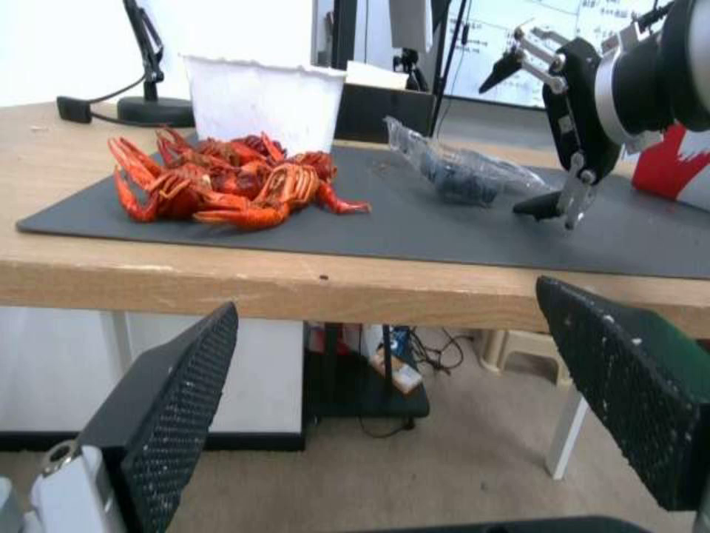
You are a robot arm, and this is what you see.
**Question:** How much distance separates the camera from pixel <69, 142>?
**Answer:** about 46.4 centimetres

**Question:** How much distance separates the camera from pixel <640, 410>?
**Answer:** about 7.6 centimetres

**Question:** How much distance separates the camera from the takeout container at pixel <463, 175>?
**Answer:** about 38.2 centimetres

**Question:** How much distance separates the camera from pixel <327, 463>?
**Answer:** about 110.5 centimetres

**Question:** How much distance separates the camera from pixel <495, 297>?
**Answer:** about 23.6 centimetres

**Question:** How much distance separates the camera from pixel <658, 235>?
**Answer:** about 37.2 centimetres

